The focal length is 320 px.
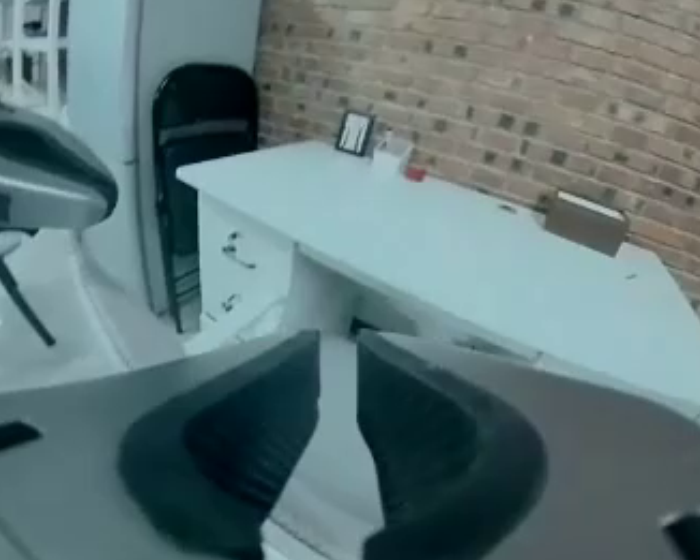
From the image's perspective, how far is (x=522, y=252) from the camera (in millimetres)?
653

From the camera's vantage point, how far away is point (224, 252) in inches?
31.28

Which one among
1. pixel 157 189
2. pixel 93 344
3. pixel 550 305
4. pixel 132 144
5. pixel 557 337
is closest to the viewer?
pixel 557 337

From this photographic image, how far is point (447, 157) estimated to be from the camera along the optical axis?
3.036 feet

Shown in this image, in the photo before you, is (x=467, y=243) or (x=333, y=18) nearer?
(x=467, y=243)

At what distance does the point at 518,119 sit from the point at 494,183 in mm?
204

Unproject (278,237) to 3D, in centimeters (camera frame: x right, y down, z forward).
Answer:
(-15.3, -8.8, 67.8)

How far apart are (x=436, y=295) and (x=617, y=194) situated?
70.9 centimetres

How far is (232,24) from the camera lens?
812 mm

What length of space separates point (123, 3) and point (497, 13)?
1026 mm

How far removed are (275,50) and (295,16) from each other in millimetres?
157

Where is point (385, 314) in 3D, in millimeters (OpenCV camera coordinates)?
(131, 130, 1240)

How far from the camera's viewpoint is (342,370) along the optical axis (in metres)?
1.253

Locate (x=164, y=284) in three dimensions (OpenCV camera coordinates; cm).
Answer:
(-69.4, 4.6, 114.3)

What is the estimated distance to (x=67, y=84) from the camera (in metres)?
0.778

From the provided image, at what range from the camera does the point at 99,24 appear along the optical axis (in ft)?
1.882

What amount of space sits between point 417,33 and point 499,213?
0.588m

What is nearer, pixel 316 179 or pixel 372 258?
pixel 372 258

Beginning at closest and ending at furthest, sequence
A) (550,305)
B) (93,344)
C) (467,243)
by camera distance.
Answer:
(550,305) < (467,243) < (93,344)

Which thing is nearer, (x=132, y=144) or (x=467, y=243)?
(x=467, y=243)

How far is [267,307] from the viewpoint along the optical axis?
79.3cm

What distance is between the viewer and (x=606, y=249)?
68.3 cm

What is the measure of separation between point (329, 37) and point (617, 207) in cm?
106.3
